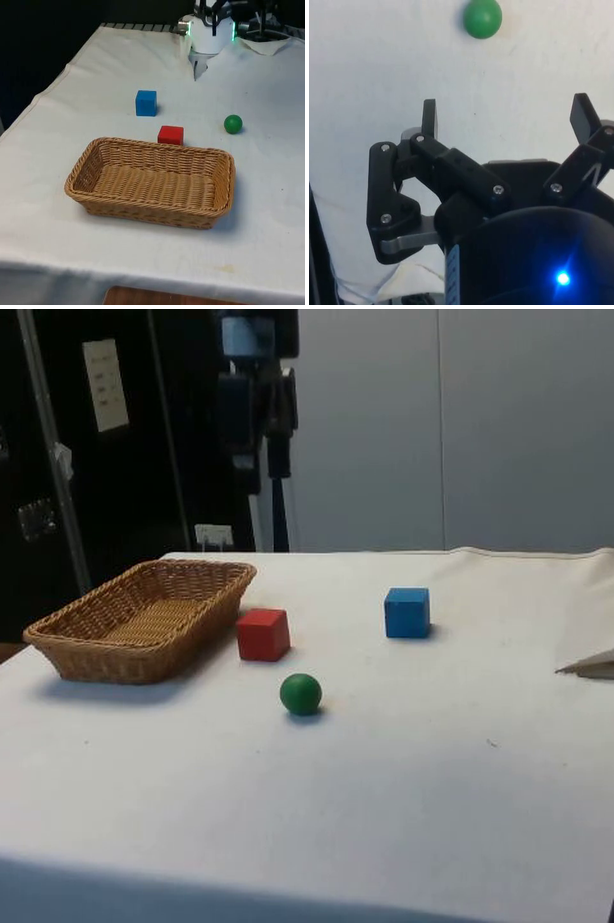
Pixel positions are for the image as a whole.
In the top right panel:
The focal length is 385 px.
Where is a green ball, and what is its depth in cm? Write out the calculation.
Position in the image: (482, 18)
Endpoints: (462, 19), (502, 19)
Span in pixels = 502 − 462 = 40 px
Physical span ≈ 4.4 cm
Distance from the camera = focal length × physical span / span in pixels = 385 × 4.4 / 40 = 42.4 cm
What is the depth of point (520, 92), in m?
0.508
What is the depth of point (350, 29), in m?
0.467
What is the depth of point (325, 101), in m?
0.532
